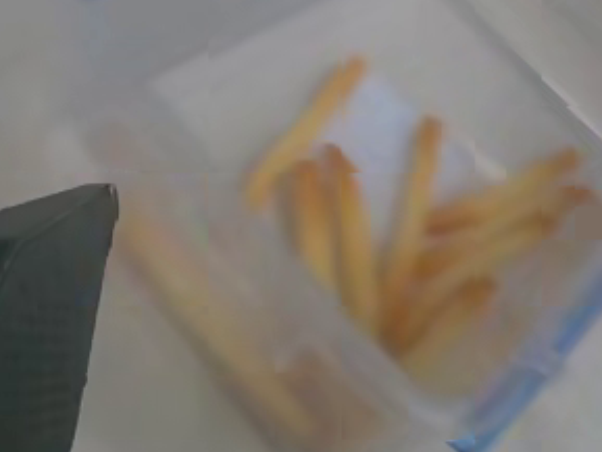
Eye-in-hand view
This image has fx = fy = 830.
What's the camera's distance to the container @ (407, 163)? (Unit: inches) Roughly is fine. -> 9 in
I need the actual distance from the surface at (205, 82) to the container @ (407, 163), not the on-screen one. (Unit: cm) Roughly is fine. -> 6 cm
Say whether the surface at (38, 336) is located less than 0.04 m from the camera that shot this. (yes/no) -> No
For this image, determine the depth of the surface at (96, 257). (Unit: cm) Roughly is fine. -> 10 cm
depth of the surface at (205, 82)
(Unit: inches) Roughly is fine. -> 9 in
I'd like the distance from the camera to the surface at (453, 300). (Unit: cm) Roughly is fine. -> 21 cm
